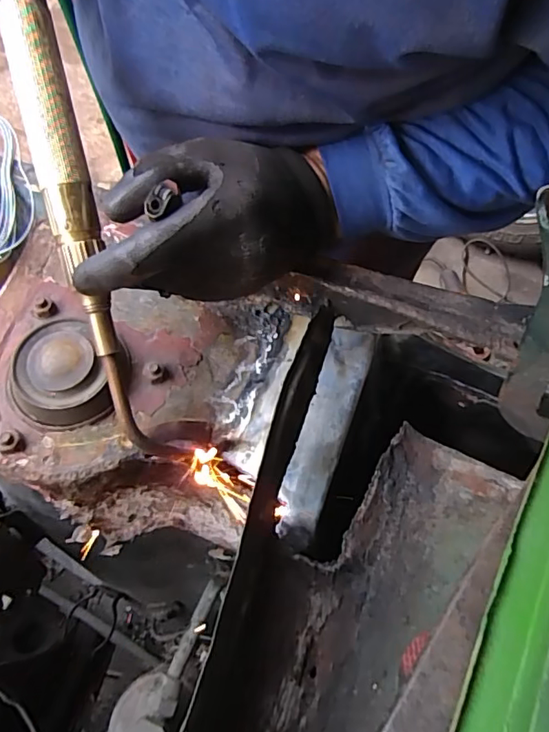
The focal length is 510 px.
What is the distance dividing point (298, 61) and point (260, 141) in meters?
0.066

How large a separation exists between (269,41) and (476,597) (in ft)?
1.126

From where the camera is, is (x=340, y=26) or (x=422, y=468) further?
(x=422, y=468)

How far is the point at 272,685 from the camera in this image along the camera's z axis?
0.297 metres

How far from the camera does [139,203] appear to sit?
26.7cm

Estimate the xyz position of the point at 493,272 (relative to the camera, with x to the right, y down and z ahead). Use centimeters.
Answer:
(67.2, -29.7, 150.9)

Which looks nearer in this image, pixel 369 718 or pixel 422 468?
pixel 369 718

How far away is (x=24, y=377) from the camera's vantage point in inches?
12.92

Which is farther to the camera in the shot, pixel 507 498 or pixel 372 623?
pixel 507 498

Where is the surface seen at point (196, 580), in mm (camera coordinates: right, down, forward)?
(-71, 190, 489)

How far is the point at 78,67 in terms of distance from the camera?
2138 mm

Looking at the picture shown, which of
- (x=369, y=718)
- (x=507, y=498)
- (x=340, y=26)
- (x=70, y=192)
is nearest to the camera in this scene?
(x=340, y=26)

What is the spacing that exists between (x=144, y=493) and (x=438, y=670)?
0.697 feet

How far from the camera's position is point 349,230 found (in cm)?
33.7

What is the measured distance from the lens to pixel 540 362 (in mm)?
278

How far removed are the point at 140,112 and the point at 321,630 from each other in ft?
1.157

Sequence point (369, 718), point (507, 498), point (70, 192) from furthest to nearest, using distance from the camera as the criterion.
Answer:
point (507, 498) > point (369, 718) > point (70, 192)

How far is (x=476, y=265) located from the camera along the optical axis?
60.05 inches

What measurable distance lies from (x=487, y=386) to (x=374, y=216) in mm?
222

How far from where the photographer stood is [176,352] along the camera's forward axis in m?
0.363

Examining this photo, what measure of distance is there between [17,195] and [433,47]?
1.182ft

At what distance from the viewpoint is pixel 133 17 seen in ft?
0.888

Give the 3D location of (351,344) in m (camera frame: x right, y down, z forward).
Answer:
(0.060, -0.020, 0.393)
